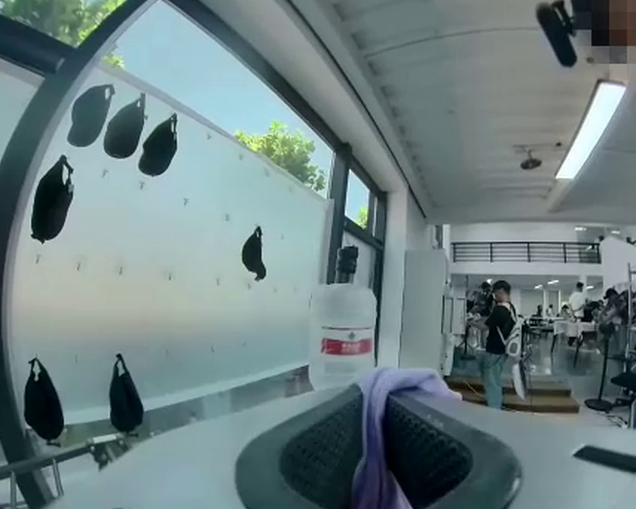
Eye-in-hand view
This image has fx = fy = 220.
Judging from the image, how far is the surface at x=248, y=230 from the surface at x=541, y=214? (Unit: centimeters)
about 379.4 centimeters
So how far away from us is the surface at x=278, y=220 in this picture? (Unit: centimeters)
about 136.0 centimeters
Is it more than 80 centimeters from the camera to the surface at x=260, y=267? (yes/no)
yes
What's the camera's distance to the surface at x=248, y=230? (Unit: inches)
about 46.9 inches
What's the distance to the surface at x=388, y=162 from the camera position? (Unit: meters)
about 2.056 meters
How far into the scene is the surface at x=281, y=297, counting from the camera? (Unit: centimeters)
about 135.4 centimeters
